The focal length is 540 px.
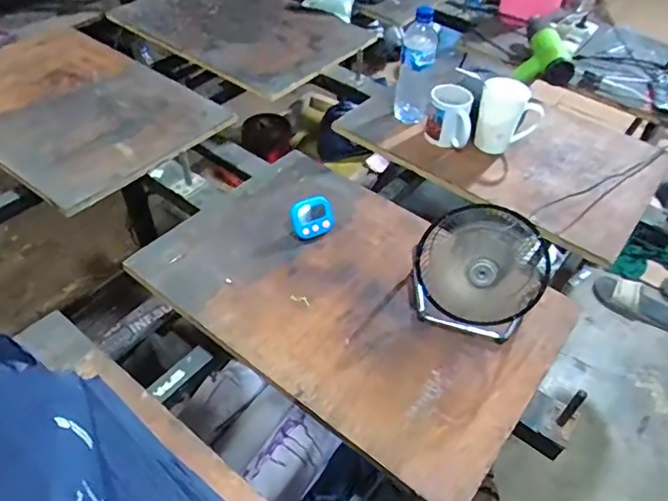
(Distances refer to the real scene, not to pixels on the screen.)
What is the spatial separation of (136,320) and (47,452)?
1.12 metres

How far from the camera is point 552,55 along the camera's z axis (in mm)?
1313

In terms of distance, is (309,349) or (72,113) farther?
(72,113)

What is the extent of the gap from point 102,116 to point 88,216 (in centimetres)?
105.6

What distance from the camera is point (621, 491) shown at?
5.134 ft

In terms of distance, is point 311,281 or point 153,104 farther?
point 153,104

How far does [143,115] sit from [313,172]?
0.42m

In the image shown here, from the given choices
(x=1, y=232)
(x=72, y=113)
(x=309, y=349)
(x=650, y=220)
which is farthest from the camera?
(x=1, y=232)

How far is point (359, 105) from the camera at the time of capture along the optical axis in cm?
127.8

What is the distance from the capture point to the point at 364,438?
0.66m

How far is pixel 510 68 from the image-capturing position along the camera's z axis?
1.43 m

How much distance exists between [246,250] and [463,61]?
0.96 metres

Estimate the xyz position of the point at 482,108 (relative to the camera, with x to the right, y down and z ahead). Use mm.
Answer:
(284, -270, 1024)

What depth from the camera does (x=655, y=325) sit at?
198.6 cm

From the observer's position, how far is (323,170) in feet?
3.20

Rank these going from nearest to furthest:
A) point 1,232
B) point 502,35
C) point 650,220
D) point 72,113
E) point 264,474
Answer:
point 650,220 → point 72,113 → point 264,474 → point 502,35 → point 1,232

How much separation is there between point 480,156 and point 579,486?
106.7 centimetres

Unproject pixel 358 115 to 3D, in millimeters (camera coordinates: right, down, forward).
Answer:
(58, -324, 1294)

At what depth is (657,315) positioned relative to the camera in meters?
2.02

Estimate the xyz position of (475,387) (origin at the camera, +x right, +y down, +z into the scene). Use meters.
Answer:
(0.191, 0.185, 0.726)

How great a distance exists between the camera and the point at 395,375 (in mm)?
723

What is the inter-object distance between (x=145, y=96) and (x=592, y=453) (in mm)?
1589

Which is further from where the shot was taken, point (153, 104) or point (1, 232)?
point (1, 232)
